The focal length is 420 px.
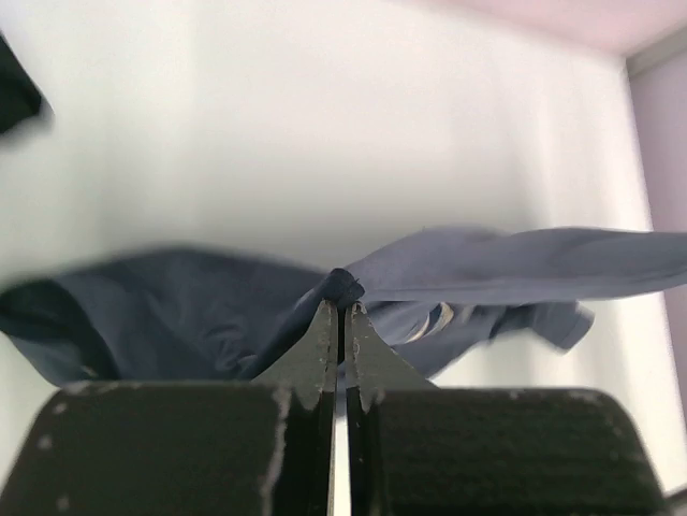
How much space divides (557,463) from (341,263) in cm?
40.4

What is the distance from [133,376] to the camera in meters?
0.329

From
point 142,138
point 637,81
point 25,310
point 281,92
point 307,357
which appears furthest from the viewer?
point 637,81

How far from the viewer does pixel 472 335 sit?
484mm

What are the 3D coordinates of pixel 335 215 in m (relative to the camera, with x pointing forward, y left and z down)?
(0.439, 0.012, -0.048)

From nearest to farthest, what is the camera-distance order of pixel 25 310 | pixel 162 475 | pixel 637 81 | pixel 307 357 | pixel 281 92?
1. pixel 162 475
2. pixel 307 357
3. pixel 25 310
4. pixel 281 92
5. pixel 637 81

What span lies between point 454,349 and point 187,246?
0.303 m

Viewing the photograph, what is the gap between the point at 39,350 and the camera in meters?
0.308

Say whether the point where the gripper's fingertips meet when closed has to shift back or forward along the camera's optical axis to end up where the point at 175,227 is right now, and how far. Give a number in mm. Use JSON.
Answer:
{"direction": "forward", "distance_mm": 220}

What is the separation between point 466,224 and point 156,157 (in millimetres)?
351

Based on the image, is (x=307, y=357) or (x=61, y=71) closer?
(x=307, y=357)

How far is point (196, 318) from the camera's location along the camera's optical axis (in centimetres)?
36.1

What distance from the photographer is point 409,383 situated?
7.8cm

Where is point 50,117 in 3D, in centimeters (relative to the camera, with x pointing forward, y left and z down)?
(33.9, 24.2, -11.7)

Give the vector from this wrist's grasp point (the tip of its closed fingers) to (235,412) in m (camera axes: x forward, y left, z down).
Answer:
(-0.116, 0.007, -0.006)

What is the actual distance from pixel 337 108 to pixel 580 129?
1.385 feet

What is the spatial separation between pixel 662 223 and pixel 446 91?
476 mm

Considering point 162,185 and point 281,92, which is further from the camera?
point 281,92

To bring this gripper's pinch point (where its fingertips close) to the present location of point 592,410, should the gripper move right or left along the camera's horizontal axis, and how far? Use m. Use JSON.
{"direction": "right", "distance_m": 0.022}

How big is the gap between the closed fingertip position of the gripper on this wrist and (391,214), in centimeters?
33.2

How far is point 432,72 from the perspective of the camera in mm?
531

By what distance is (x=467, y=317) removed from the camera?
479mm

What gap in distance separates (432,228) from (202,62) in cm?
29.8

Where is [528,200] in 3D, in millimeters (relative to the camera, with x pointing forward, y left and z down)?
(571, -248, -83)

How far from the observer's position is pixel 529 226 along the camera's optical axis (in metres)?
0.565

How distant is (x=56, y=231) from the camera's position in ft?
1.087
